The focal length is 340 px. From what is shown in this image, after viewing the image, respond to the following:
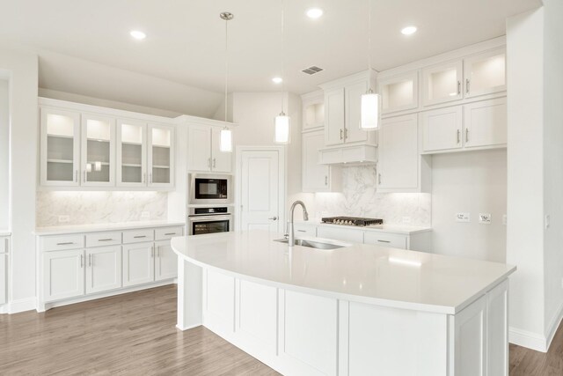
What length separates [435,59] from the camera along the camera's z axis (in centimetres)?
392

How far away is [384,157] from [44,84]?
4.35 metres

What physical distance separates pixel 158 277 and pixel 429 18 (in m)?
4.26

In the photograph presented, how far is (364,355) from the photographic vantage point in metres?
1.92

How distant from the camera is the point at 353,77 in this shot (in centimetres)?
452

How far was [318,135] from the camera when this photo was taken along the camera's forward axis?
530 cm

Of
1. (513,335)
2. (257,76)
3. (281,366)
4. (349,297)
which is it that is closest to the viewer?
(349,297)

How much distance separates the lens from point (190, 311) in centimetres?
325

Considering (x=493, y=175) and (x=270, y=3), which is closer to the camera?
(x=270, y=3)

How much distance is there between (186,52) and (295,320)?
3042 mm

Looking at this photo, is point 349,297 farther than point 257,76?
No

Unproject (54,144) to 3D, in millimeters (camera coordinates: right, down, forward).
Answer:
(-2667, -505, 4039)

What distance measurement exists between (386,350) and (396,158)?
288 cm

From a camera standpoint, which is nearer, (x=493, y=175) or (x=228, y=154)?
(x=493, y=175)

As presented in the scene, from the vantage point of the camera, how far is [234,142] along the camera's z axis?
5281 millimetres

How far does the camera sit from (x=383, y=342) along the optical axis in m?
1.83

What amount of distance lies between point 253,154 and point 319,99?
1.32 metres

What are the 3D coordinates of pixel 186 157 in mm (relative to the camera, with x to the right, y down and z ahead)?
(-1326, -432, 4828)

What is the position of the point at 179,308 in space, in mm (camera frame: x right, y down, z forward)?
(-958, 1137, 3248)

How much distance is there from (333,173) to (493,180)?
208 centimetres

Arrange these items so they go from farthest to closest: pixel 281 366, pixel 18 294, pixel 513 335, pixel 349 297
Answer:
pixel 18 294 → pixel 513 335 → pixel 281 366 → pixel 349 297

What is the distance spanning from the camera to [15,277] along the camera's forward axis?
145 inches

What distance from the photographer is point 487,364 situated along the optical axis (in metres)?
1.79
